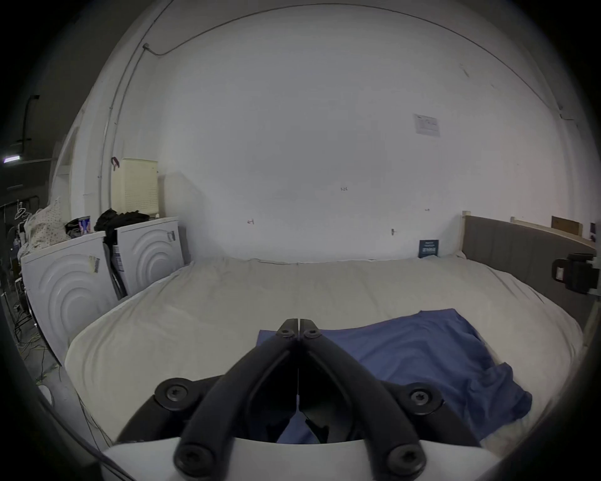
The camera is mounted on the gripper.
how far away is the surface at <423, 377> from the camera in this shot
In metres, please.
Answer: 0.256 metres
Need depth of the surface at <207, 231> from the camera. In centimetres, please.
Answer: 129.9 centimetres
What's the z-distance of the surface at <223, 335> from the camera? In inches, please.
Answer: 17.6 inches
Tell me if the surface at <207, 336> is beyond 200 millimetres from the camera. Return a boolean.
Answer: True
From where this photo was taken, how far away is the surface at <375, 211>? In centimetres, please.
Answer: 110.9 centimetres
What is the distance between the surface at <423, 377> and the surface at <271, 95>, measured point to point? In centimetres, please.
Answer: 164.8 centimetres
